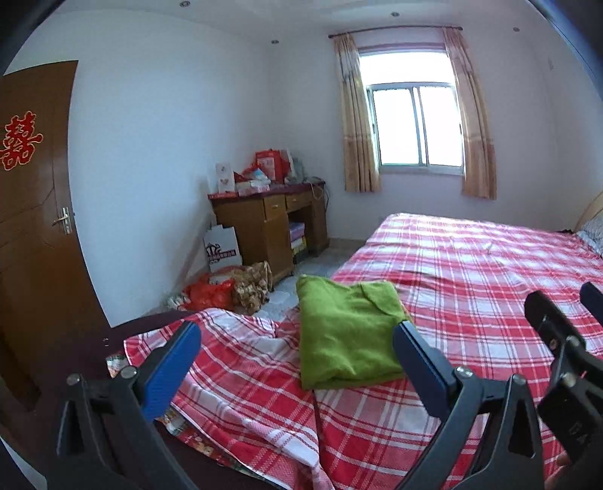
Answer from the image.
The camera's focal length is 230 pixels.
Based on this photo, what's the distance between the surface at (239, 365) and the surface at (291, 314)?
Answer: 188 millimetres
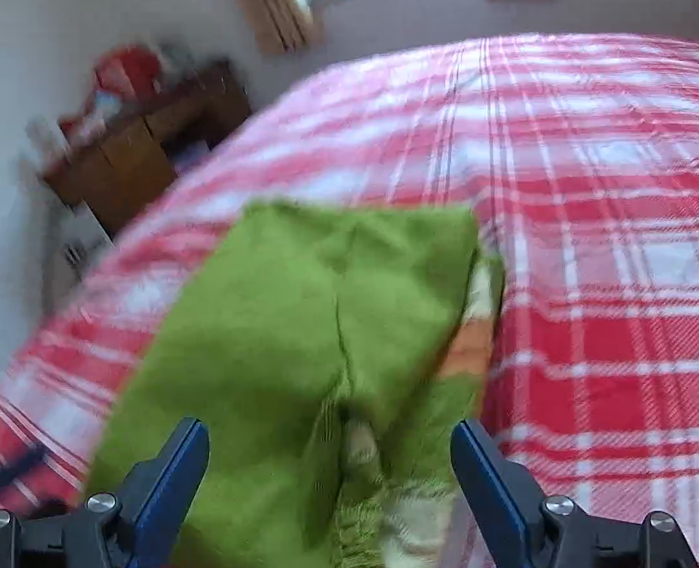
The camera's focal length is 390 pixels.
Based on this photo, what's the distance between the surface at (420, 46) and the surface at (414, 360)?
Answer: 2054 millimetres
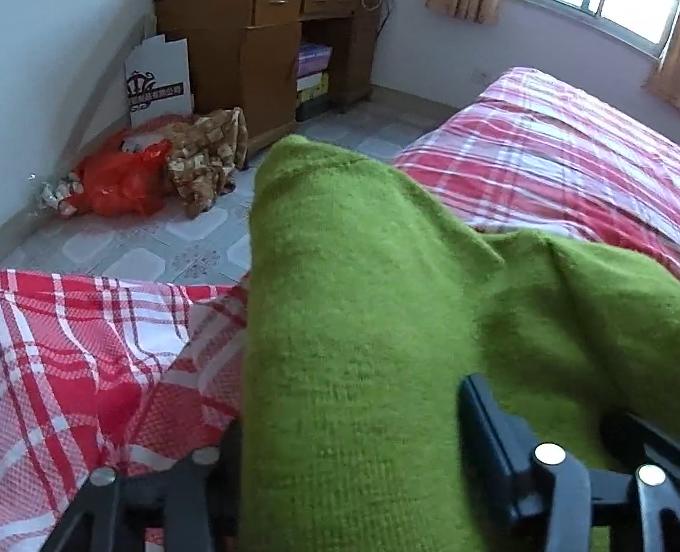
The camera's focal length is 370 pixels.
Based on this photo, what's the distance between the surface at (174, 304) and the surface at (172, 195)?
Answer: 1073 millimetres
